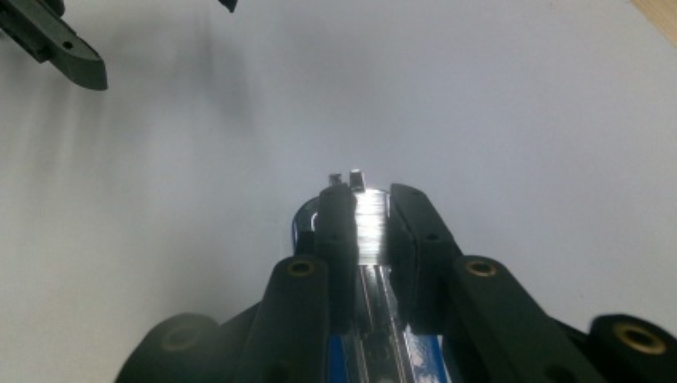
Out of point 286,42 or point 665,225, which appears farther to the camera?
point 286,42

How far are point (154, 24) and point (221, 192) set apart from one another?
0.182 metres

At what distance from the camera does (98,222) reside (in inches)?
7.47

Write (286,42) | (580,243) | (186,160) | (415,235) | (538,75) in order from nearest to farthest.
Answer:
1. (415,235)
2. (580,243)
3. (186,160)
4. (538,75)
5. (286,42)

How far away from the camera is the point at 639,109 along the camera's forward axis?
21.2cm

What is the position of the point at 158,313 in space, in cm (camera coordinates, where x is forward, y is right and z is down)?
(16.3, -8.5, 5.8)

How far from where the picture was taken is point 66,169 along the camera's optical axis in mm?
210

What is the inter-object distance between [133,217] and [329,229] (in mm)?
156

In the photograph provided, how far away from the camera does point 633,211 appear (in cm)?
17.8

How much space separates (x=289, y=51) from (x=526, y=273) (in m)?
0.209

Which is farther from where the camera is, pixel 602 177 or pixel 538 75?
pixel 538 75

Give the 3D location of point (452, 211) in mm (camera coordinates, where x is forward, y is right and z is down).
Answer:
(183, 60, 11)

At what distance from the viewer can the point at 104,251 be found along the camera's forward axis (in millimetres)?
181

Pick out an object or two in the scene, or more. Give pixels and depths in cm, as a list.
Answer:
- shiny rail (371, 217): 9.6 cm

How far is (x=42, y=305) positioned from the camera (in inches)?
6.60

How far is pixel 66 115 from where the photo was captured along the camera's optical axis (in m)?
0.233

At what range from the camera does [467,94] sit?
0.225m

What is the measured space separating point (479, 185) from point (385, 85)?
92mm
